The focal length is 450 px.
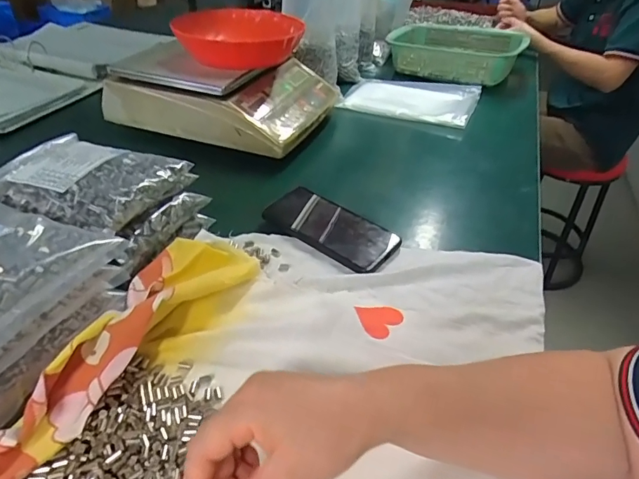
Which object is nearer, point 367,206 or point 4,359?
point 4,359

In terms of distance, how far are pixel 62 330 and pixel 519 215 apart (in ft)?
1.80

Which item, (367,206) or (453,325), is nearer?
(453,325)

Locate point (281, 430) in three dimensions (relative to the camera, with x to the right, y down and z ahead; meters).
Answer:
(-0.021, 0.104, 0.243)

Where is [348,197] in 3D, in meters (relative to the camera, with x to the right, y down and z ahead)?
(0.041, -0.059, 0.626)

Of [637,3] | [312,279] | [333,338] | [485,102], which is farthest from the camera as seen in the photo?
[637,3]

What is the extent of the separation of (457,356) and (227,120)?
1.483 ft

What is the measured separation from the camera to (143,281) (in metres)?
0.42

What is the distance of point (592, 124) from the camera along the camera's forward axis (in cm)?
132.8

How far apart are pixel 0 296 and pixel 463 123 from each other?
0.72 metres

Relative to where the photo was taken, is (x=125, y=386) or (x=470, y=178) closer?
(x=125, y=386)

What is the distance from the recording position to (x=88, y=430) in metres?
0.33

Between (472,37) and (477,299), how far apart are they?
32.62 inches

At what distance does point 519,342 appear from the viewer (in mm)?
416

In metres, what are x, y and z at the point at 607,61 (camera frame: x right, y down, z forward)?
(0.687, -0.424, 1.062)

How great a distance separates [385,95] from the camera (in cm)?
86.5

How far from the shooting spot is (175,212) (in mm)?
487

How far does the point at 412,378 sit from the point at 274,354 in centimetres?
16.0

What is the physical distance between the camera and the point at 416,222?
57.0 cm

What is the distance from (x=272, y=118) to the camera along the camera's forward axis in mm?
677

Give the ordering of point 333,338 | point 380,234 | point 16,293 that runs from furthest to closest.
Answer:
point 380,234, point 333,338, point 16,293

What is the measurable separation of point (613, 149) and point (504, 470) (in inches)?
57.99

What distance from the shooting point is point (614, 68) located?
1.06 meters
